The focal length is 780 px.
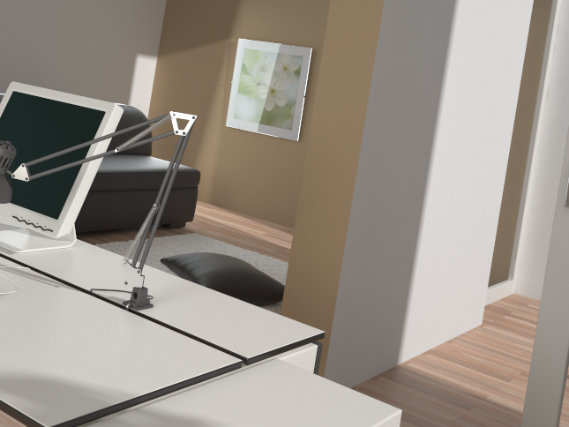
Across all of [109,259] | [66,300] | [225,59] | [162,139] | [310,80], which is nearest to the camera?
[66,300]

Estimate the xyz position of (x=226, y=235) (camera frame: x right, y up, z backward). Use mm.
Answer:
(-449, -158, -6115)

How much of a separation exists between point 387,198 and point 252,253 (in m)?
2.20

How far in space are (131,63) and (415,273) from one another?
4450mm

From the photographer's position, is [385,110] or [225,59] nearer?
[385,110]

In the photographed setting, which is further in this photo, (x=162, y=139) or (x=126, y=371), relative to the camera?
(x=162, y=139)

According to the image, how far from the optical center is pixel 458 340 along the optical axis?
441 cm

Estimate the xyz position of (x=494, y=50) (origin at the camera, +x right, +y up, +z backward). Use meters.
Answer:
(1.14, 0.87, -4.12)

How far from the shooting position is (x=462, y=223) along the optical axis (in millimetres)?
4225

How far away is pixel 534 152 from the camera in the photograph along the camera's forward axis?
5520 mm

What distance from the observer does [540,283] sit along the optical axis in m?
5.64

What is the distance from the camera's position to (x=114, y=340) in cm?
163

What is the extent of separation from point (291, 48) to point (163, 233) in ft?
6.64

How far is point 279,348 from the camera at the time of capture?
1737mm

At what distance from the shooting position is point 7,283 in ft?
6.11

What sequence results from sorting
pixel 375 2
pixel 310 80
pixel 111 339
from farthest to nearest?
1. pixel 310 80
2. pixel 375 2
3. pixel 111 339

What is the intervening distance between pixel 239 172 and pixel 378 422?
5692 mm

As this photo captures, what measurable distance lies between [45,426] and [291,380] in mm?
532

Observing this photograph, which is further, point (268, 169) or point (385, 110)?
point (268, 169)

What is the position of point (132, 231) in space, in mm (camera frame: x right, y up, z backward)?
(-1095, -123, -5723)

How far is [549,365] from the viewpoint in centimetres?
287

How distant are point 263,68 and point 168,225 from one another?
177 centimetres

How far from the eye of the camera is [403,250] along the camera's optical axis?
12.0 feet
